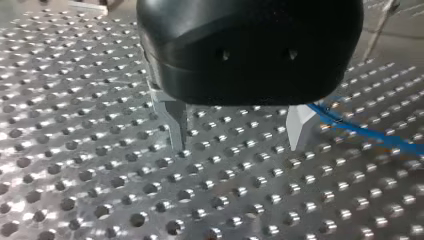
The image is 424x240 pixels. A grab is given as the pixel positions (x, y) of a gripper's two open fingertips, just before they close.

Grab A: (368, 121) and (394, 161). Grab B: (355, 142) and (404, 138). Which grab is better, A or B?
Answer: A

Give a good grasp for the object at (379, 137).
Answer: [[350, 121], [367, 152]]

